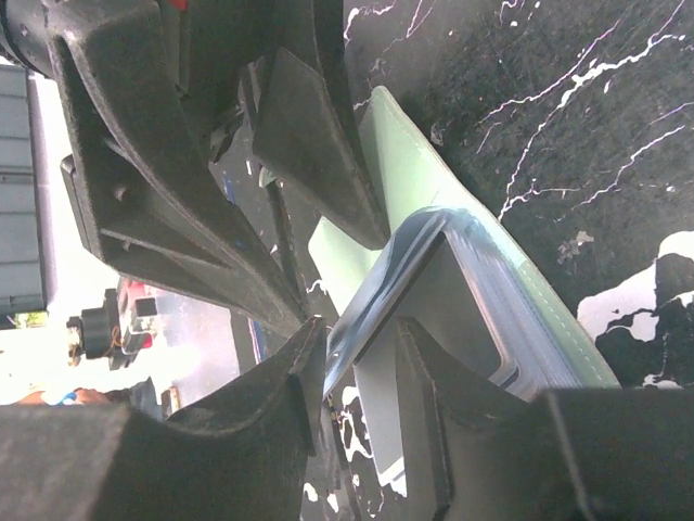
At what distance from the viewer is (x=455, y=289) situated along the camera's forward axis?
0.531 ft

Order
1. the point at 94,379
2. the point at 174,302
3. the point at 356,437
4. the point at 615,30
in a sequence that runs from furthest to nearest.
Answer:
the point at 94,379
the point at 174,302
the point at 356,437
the point at 615,30

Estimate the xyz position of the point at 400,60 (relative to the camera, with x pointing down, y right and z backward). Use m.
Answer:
(-0.085, 0.023, -0.199)

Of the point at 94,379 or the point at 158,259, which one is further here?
the point at 94,379

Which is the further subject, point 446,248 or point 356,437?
point 356,437

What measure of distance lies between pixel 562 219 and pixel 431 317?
0.194 ft

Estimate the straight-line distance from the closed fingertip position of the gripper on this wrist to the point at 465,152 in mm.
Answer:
75

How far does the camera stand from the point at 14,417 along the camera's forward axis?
3.3cm

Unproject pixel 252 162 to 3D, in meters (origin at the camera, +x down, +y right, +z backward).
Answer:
(-0.075, -0.072, -0.363)

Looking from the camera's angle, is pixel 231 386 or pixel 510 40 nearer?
pixel 231 386

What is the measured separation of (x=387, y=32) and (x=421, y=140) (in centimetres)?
5.9

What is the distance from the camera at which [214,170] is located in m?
0.439

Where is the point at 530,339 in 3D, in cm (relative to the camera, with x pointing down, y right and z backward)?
(2.4, 5.5, -13.9)

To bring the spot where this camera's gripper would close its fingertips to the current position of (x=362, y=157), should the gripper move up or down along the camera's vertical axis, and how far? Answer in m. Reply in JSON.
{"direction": "up", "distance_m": 0.062}

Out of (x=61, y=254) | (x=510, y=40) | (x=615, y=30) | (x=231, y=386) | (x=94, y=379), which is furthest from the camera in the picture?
(x=61, y=254)

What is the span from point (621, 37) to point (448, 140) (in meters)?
0.068

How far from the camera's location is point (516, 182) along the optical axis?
152mm

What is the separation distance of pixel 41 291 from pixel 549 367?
7.577 ft

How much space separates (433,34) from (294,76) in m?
0.057

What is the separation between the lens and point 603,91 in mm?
126

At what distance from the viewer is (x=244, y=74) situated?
0.582ft

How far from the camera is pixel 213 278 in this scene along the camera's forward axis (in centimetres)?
17.6

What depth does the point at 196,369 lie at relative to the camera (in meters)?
0.556

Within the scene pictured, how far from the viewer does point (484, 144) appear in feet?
0.534

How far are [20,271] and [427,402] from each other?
2377 mm

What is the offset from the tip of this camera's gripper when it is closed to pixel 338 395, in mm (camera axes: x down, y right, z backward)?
(56, -9, -117)

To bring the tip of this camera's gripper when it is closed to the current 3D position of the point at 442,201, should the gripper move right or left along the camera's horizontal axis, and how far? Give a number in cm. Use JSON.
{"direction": "right", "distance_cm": 3.1}
